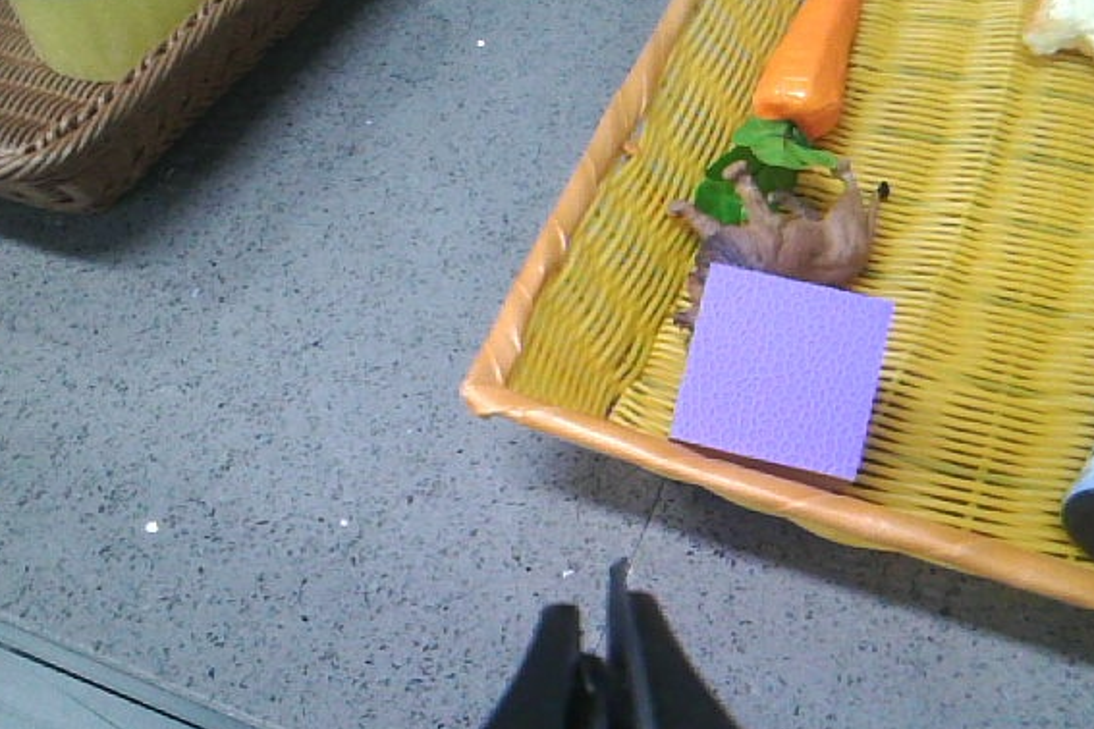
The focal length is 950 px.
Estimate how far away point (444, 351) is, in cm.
40.6
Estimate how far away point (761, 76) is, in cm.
46.4
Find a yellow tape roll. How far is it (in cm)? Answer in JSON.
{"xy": [91, 26], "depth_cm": 47.3}
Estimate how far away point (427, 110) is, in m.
0.500
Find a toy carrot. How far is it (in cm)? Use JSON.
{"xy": [803, 83], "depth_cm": 42.4}
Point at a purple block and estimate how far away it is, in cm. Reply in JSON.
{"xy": [786, 353], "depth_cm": 30.2}
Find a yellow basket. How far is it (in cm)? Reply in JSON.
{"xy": [1042, 242], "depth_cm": 41.8}
